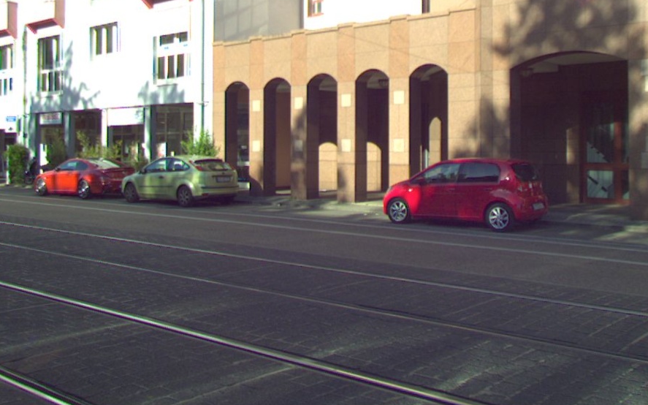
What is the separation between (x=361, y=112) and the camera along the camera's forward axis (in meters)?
20.2

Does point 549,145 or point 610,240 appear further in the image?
point 549,145

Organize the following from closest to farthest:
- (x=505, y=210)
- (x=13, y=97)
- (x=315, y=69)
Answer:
(x=505, y=210) < (x=315, y=69) < (x=13, y=97)

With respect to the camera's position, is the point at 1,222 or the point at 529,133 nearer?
the point at 1,222

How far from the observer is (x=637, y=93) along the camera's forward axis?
49.5 ft

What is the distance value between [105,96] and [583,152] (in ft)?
58.5

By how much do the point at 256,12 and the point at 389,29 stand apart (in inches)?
303

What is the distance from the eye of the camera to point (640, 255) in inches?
395

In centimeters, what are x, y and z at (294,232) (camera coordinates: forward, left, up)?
(1213, 50, -47)

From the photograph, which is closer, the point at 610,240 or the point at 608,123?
the point at 610,240

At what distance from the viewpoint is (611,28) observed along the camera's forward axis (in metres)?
15.3

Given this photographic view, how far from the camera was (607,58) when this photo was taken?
725 inches

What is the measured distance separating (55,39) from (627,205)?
24.1 m

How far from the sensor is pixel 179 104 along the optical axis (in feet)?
97.3

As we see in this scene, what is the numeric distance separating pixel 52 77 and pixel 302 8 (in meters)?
13.4

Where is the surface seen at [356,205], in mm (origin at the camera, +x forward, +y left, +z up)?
(18758, -847, -72)

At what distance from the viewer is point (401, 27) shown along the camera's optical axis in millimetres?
18750

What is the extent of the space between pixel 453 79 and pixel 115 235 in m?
10.1

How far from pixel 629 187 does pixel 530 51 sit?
4632 mm

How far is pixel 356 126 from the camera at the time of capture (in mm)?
20002

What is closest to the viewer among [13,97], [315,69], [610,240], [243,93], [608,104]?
[610,240]

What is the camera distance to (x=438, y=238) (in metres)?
11.7

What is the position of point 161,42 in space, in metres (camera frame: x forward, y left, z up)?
(25.82, 5.86, 5.61)
